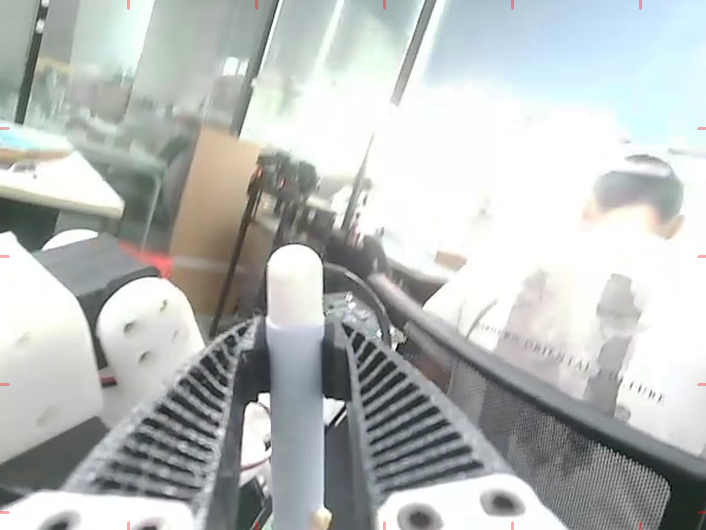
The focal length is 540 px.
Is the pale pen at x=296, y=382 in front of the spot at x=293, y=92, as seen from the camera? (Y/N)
Y.
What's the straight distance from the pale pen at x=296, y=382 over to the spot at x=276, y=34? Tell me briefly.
Around 3.25m.
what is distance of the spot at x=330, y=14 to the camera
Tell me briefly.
Somewhere near 3.15m.
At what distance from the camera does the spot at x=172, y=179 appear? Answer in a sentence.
It's about 2.96m away.
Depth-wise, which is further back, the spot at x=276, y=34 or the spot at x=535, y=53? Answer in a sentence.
My answer is the spot at x=276, y=34.
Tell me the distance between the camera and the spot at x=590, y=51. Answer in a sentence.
It's roughly 2.49m from the lens.
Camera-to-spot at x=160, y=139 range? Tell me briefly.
2.88m, roughly.
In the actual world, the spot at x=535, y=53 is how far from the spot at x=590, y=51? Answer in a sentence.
They're about 0.26m apart.
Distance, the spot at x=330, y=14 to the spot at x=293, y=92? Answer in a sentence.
They're about 0.50m apart.
